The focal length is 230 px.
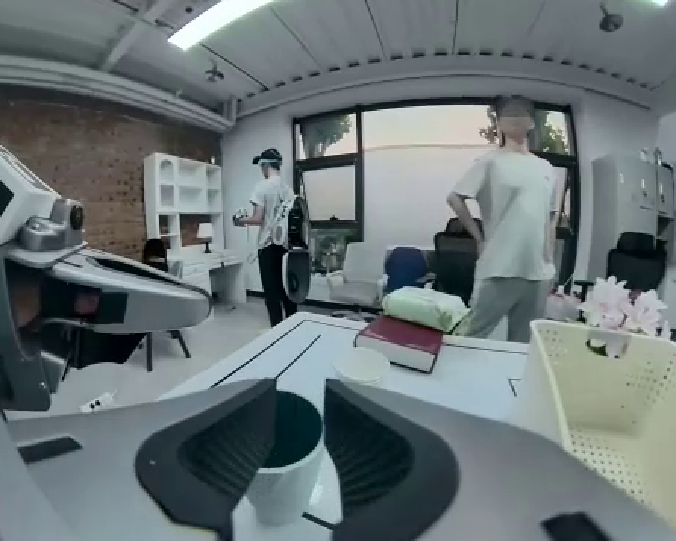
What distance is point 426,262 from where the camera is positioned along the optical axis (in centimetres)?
235.0

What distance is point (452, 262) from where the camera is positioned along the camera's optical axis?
1.886 metres

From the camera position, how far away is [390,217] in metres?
2.740

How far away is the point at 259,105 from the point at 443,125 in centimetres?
233.6

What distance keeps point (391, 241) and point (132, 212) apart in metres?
3.034

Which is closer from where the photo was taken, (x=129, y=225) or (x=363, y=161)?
(x=129, y=225)

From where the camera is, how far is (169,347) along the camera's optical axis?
1.700 metres

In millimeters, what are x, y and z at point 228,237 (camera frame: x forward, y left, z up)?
(3230, 1669, 517)

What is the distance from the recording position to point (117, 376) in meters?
1.167

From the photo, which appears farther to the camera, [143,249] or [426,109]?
[426,109]

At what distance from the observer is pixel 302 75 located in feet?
7.371

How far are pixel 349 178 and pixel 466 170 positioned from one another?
1.387 meters

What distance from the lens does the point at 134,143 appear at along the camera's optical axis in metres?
1.768

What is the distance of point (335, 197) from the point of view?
115.39 inches

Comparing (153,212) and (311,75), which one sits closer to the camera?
(153,212)

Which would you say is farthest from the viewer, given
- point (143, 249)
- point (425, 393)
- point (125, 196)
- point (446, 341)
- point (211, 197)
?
point (211, 197)

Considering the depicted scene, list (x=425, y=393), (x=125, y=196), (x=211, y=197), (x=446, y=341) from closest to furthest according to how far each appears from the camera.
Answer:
(x=425, y=393)
(x=446, y=341)
(x=125, y=196)
(x=211, y=197)

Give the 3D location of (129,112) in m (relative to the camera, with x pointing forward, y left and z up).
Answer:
(1.625, 2.262, 1.806)

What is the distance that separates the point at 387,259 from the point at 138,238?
2773 millimetres

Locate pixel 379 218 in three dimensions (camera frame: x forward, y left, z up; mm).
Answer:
(2784, -516, 627)

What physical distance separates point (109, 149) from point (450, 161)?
12.357 ft

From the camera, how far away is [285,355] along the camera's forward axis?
17.54 inches

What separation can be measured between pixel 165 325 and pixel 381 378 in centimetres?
22.9
